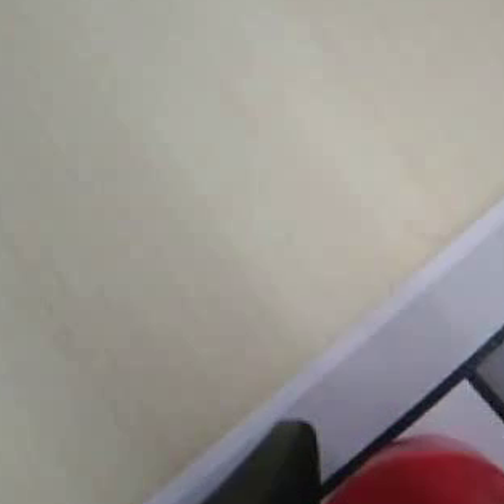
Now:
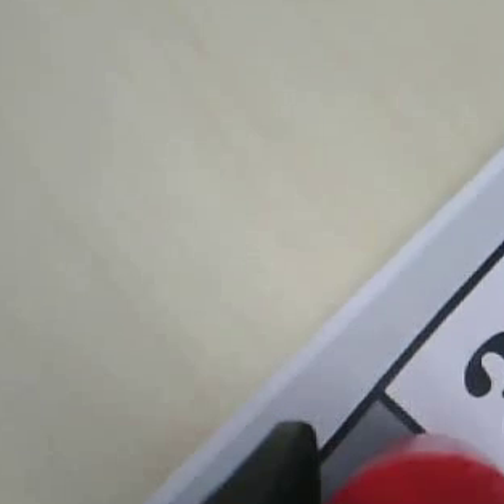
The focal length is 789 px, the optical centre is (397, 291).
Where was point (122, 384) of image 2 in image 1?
[356, 175]
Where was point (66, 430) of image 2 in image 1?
[297, 218]
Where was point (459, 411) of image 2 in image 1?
out of view
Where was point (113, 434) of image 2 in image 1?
[345, 226]
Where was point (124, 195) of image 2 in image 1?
out of view
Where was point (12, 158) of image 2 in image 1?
out of view
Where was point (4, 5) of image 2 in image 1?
out of view
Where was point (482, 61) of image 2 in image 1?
out of view
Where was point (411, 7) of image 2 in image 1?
out of view
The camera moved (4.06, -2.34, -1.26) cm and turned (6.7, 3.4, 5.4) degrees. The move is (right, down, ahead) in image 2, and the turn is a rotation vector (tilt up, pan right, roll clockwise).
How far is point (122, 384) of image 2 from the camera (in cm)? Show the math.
Same point in image 1: (356, 175)
Lens distortion: small
With the camera's turn undone = (356, 175) rotated by (-6.7, -3.4, -5.4) degrees = (303, 274)
Disparity in x = 303 - 122 = 181 px
Pixels from centre = 303 - 397 = -94 px
Depth = (focal length × move right - pixels from centre × move ahead) / disparity = (789 × 4.06 - (-94) × (-1.26)) / 181 = (3203.34 - 118.44) / 181 = 3084.9 / 181 = 17.0 cm
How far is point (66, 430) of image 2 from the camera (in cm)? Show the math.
Same point in image 1: (297, 218)
Lens distortion: small
With the camera's turn undone = (297, 218) rotated by (-6.7, -3.4, -5.4) degrees = (247, 322)
Disparity in x = 247 - 66 = 181 px
Pixels from centre = 247 - 397 = -150 px
Depth = (focal length × move right - pixels from centre × move ahead) / disparity = (789 × 4.06 - (-150) × (-1.26)) / 181 = (3203.34 - 189) / 181 = 3014.34 / 181 = 16.7 cm
